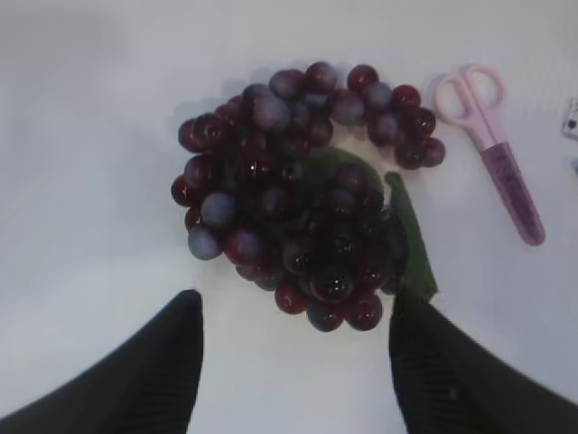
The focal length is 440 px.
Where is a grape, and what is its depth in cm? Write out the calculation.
Pixel: (302, 193)
Edges: (179, 140), (397, 217)
Span in pixels = sqrt((397 - 179)**2 + (217 - 140)**2) = 231 px
Physical span ~ 12.4 cm
Depth = focal length * physical span / span in pixels = 440 * 12.4 / 231 = 23.6 cm
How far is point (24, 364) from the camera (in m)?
0.233
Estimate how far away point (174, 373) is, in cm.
9.3
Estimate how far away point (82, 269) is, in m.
0.244
